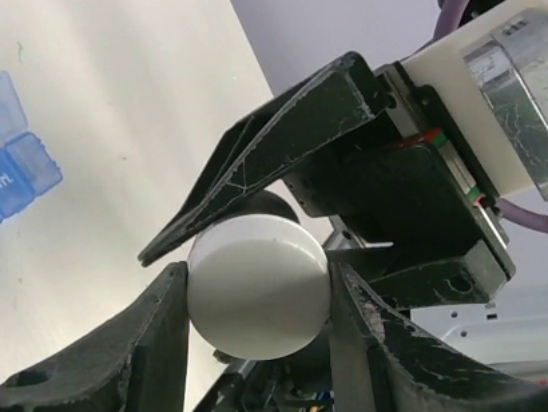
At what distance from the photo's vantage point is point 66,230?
36.8 centimetres

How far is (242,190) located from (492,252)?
0.092 metres

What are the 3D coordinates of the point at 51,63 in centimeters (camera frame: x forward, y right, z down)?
(40.2, -17.3, -11.1)

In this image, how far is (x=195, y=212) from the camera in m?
0.209

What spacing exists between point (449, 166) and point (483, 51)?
5.5 centimetres

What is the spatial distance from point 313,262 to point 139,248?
1.037 feet

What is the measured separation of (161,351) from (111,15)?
0.458m

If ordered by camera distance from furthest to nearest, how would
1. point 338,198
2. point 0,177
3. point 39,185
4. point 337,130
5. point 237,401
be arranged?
1. point 237,401
2. point 39,185
3. point 0,177
4. point 338,198
5. point 337,130

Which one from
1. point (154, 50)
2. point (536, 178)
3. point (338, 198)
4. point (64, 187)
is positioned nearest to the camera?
point (536, 178)

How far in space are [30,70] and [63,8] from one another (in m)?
0.079

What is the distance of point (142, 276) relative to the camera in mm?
416

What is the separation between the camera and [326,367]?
0.255 ft

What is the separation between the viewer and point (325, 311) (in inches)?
5.36

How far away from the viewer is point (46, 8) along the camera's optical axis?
1.355ft

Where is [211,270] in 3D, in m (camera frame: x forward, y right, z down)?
(0.132, -0.016, 0.016)

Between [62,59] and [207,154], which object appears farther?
[207,154]

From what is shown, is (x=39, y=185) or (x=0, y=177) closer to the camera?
(x=0, y=177)

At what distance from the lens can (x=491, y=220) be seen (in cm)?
19.0

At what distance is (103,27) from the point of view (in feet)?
1.521

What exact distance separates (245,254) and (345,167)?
0.092m

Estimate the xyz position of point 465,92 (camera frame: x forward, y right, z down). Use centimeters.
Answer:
(16.2, 5.9, -3.5)

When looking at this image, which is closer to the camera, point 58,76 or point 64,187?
point 64,187

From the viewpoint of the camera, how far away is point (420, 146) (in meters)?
0.175
